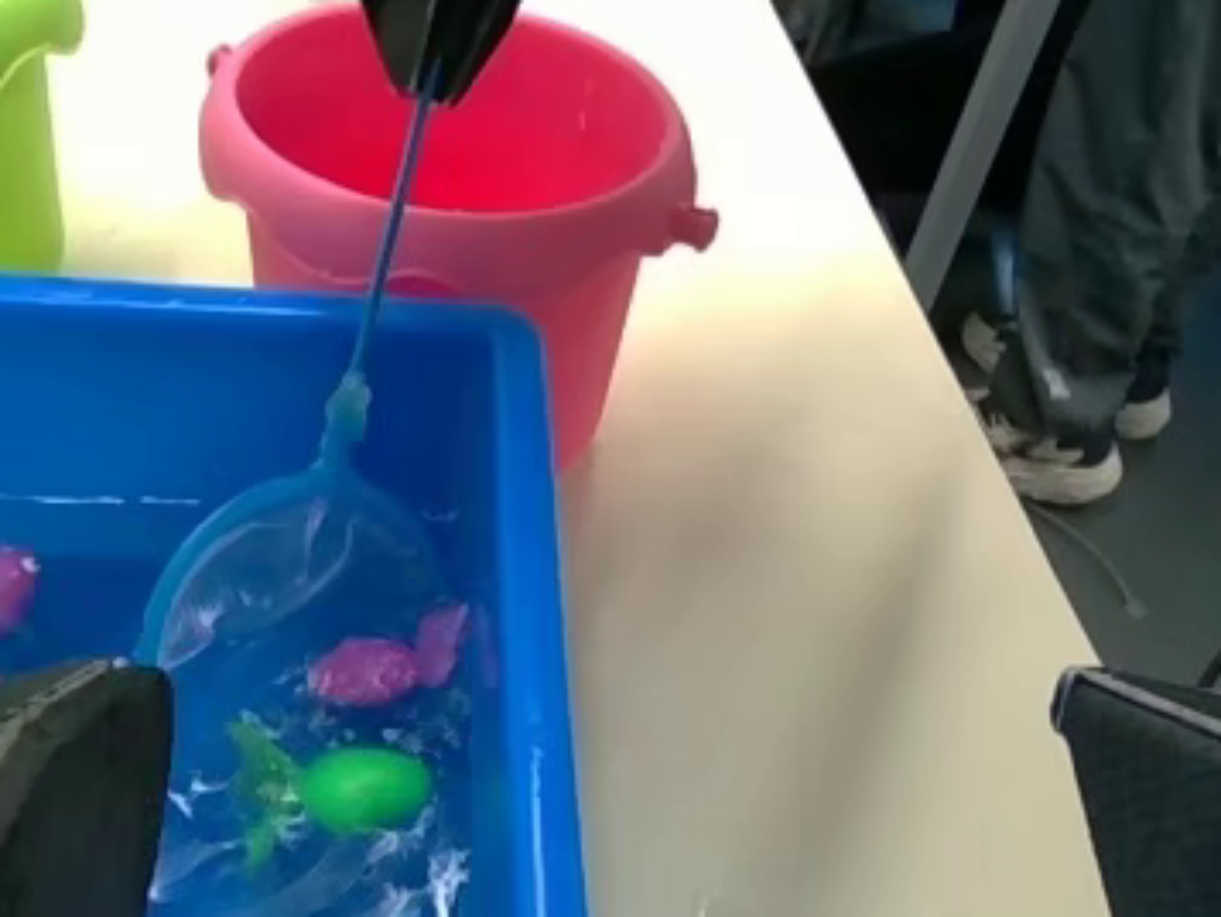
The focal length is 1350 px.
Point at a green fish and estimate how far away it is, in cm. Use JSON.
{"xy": [343, 788], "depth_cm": 23.2}
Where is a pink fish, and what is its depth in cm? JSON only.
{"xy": [381, 665], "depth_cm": 24.7}
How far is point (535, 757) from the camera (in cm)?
18.7
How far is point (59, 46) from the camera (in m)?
0.309
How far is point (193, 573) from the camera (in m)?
0.237
